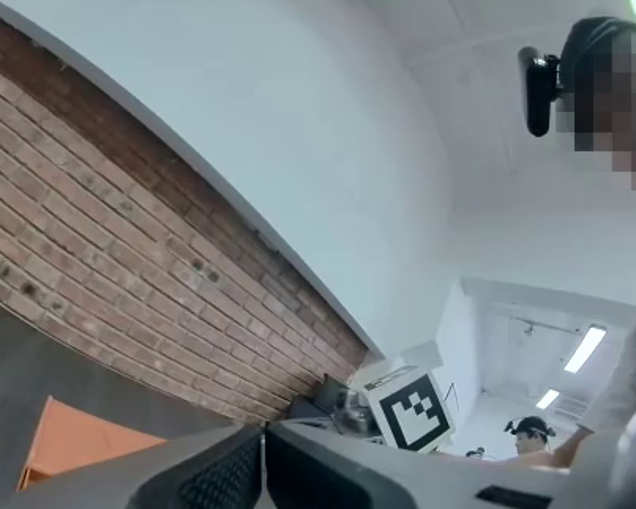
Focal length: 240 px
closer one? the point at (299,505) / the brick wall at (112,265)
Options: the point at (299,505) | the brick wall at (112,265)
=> the point at (299,505)
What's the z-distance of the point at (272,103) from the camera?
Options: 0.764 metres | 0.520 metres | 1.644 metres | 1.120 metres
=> 0.764 metres
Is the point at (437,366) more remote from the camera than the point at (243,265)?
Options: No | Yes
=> Yes
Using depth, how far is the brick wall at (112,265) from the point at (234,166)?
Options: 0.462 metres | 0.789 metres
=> 0.462 metres
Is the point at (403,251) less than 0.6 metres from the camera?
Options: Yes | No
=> No
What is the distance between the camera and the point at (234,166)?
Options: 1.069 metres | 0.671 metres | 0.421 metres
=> 0.671 metres
